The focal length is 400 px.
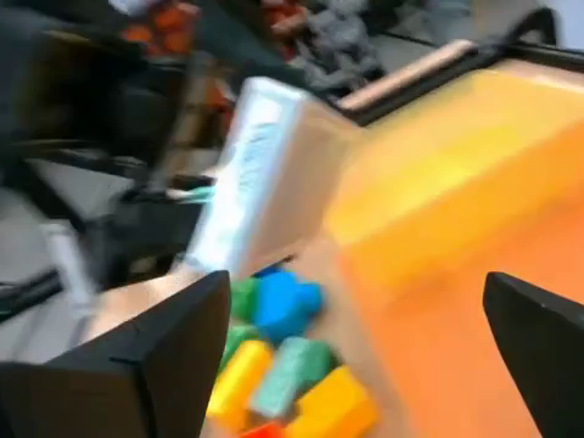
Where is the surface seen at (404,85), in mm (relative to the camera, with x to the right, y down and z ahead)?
(189, -223, 646)

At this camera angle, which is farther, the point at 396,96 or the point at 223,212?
the point at 396,96

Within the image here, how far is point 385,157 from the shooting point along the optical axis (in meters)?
0.473

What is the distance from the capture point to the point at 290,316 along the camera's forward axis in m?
0.342

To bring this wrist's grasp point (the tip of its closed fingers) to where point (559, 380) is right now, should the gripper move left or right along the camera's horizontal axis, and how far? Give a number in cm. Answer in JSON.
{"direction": "right", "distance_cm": 3.4}

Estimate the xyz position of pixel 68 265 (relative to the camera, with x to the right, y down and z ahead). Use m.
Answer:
(-0.312, 0.066, 0.577)

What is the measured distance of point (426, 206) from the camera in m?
0.301

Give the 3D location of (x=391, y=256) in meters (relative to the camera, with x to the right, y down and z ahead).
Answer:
(0.081, 0.030, 0.316)

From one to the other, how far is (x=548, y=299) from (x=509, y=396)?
0.633 ft

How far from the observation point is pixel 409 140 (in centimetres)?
47.2

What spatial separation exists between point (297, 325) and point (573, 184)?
0.877ft

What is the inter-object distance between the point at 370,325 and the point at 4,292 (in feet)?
2.158

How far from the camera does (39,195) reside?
0.577 meters

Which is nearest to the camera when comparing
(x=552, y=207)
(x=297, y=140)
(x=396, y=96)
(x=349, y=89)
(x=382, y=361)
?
(x=297, y=140)

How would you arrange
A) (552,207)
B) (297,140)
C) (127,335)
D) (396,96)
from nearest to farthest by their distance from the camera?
(127,335), (297,140), (552,207), (396,96)

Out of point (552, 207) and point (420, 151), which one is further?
point (420, 151)

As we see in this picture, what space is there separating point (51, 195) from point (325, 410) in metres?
0.517

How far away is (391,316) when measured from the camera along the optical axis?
1.048 ft

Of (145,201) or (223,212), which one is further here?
(145,201)

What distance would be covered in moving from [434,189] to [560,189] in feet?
0.418

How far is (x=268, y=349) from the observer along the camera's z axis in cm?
32.8

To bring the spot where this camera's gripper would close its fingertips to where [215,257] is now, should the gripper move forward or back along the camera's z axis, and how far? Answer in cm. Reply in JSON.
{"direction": "forward", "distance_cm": 2.2}

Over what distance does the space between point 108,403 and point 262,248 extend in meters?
0.082

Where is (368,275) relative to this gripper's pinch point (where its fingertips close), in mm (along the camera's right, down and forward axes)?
(44, 28, 213)

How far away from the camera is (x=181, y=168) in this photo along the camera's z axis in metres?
0.209

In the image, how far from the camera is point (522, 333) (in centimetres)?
8.5

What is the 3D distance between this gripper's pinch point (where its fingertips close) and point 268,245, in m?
0.042
